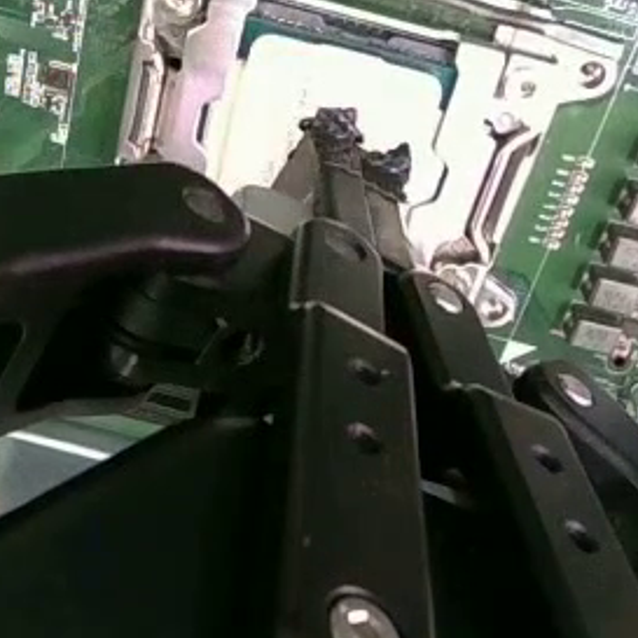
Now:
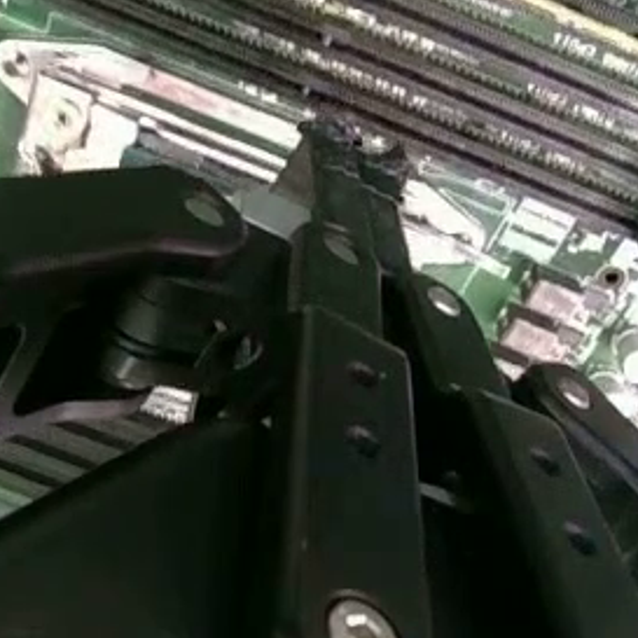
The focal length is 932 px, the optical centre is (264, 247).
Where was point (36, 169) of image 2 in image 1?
[158, 54]
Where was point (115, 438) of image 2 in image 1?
hidden
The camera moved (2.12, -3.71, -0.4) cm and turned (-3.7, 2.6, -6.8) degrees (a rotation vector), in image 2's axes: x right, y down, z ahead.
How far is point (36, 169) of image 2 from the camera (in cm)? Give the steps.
Match in image 1: (158, 54)
Lens distortion: small
Without the rotation = (158, 54) rotated by (3.7, -2.6, 6.8) degrees = (141, -25)
Parallax in y = -25 - 169 = -194 px
Pixels from centre = -25 - 247 = -272 px
Depth = (focal length × move down - pixels from centre × move ahead) / parallax = (932 × (-3.71) - (-272) × (-0.4)) / (-194) = (-3457.72 - 108.8) / (-194) = -3566.52 / (-194) = 18.4 cm
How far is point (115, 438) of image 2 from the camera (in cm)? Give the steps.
Match in image 1: hidden, so can't triangulate
Depth ≈ 22.2 cm
